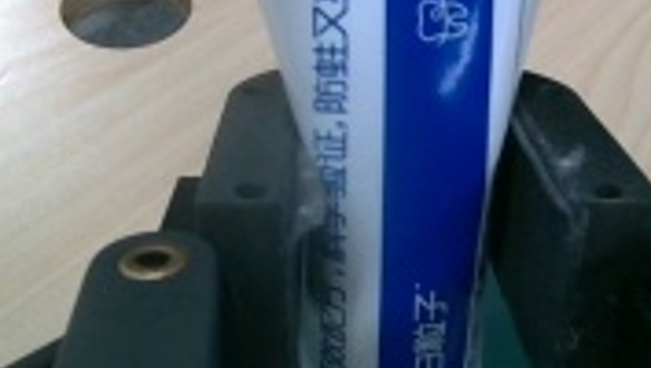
What's the range from the camera to the spot at pixel 582,336?
Answer: ~8.1 cm.
What distance is the tube at 406,12 from the camera at?
Answer: ~8.0 cm.
Which is nearest the camera out of the spot at pixel 31,241 and the spot at pixel 71,90?
Answer: The spot at pixel 31,241.
What's the as-the-crow-flies distance from the spot at pixel 71,90 to the spot at pixel 38,97?
Answer: ~1.1 cm.
Guess how far the spot at pixel 38,97 is from the lens.
Answer: ~26.7 cm.
